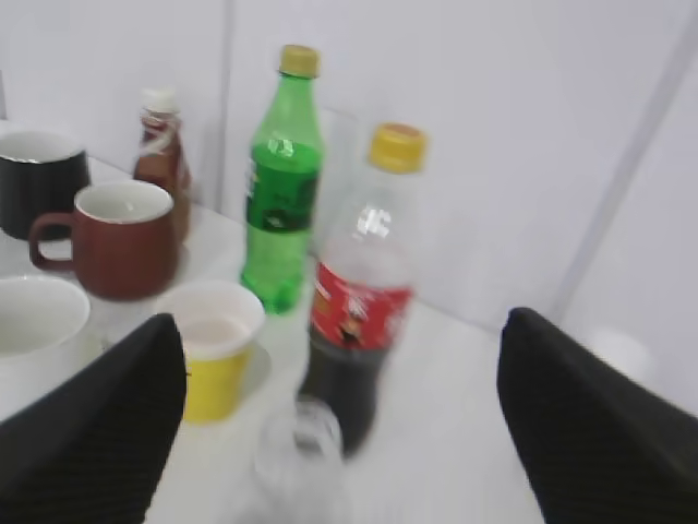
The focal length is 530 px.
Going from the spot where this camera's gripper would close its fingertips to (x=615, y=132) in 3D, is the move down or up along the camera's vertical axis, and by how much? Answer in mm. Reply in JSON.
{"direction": "up", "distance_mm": 107}

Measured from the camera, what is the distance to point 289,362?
0.439 meters

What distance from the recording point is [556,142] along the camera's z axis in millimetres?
424

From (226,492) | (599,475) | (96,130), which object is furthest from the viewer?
(96,130)

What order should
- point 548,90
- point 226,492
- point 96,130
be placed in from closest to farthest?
point 226,492 → point 548,90 → point 96,130

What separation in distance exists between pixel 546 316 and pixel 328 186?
0.243 metres

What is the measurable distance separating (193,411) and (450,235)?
10.63 inches

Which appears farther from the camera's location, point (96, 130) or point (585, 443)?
point (96, 130)

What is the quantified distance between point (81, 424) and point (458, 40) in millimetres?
418

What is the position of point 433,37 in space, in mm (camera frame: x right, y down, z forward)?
(67, -167, 439)

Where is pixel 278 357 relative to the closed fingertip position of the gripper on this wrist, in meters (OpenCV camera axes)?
(-0.059, 0.070, 0.322)

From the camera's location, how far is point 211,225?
615 millimetres

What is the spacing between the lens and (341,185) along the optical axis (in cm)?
53.9

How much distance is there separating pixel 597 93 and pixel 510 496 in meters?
0.288

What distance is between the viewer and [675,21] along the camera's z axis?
35.7 centimetres

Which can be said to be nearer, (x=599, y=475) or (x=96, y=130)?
(x=599, y=475)

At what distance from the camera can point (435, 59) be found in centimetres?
44.5

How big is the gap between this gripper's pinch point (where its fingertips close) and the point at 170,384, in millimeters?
38

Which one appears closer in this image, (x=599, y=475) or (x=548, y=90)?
(x=599, y=475)

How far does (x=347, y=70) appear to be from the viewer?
48.7 cm

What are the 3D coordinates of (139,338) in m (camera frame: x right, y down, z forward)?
(-0.041, 0.018, 0.103)

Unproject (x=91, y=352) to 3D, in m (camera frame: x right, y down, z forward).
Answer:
(-0.168, 0.071, 0.347)

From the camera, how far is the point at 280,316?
0.491 metres

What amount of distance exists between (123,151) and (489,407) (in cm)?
53.6

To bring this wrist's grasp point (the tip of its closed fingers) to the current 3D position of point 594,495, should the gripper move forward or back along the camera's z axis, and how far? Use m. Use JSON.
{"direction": "back", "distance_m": 0.038}

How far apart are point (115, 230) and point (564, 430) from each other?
426 mm

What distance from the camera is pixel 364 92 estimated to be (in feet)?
1.599
